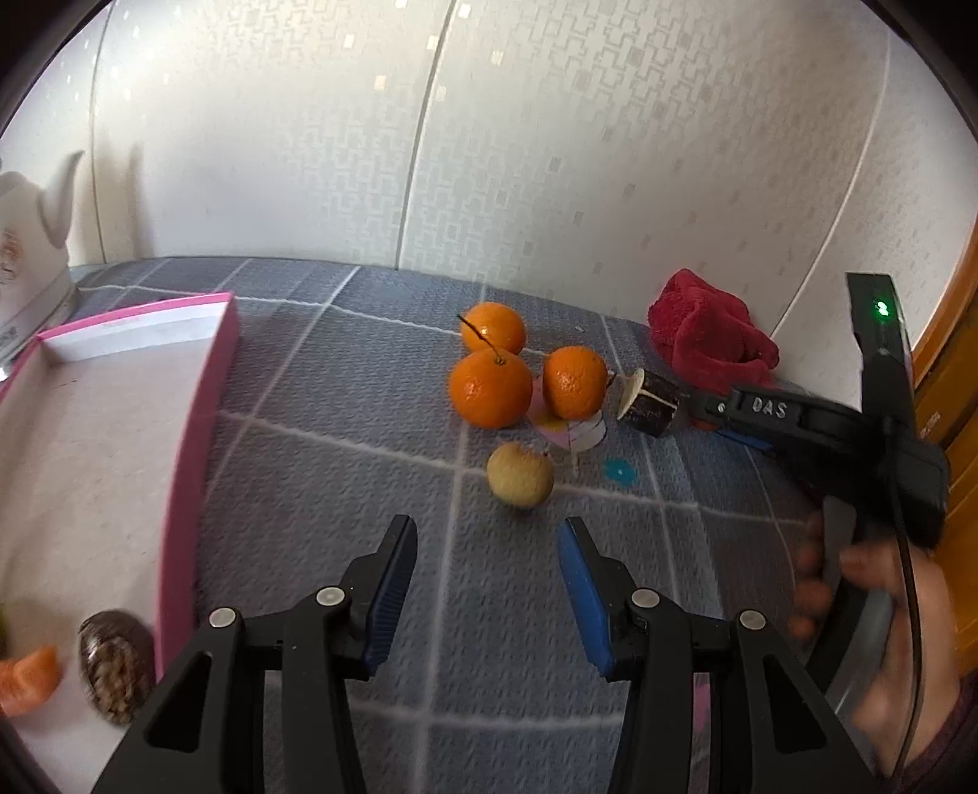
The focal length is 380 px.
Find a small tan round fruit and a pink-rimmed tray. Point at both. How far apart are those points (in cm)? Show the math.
Small tan round fruit: at (519, 473), depth ~ 14.9 cm
Pink-rimmed tray: at (189, 427), depth ~ 11.4 cm
Difference in the image plane ~ 13.1 cm
Depth difference = 14.9 - 11.4 = 3.5 cm
Total distance = sqrt(difference in the image plane**2 + depth difference**2) = sqrt(13.1**2 + 3.5**2) = 13.6 cm
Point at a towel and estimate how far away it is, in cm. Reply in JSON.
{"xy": [709, 336], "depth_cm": 21.9}
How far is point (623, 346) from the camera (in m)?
0.28
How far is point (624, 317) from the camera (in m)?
0.33
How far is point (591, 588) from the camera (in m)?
0.08
